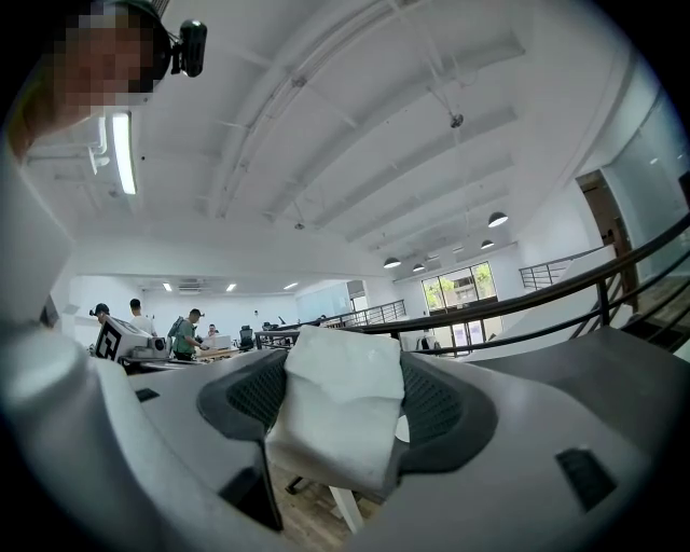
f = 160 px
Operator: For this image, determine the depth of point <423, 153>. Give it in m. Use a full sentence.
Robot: The camera is separated from point <423, 153> by 2.718 meters.
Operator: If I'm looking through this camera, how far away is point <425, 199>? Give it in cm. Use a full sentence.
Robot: Point <425, 199> is at a depth of 412.6 centimeters.
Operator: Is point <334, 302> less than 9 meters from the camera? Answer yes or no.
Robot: yes
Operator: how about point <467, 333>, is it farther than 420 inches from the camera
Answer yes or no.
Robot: no
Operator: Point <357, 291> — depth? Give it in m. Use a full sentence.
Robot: The depth of point <357, 291> is 6.304 meters.
